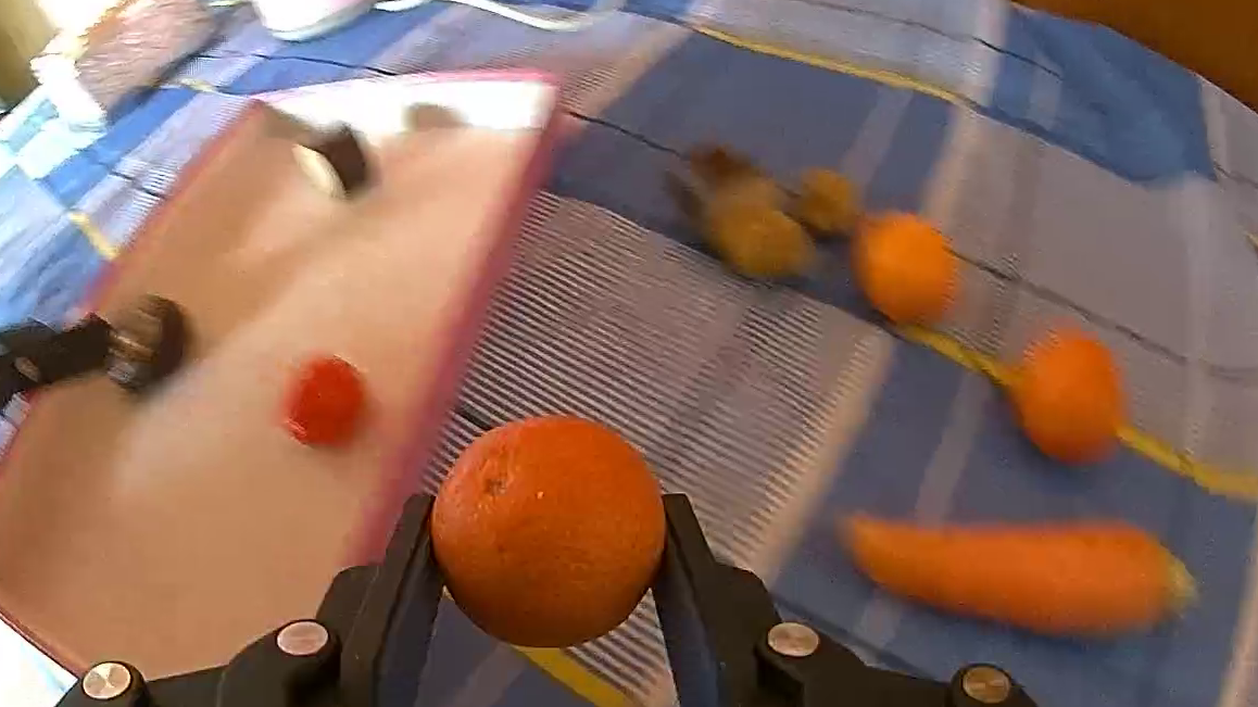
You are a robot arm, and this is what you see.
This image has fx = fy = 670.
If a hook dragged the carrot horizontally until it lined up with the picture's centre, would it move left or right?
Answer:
left
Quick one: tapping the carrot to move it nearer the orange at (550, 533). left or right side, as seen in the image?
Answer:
right
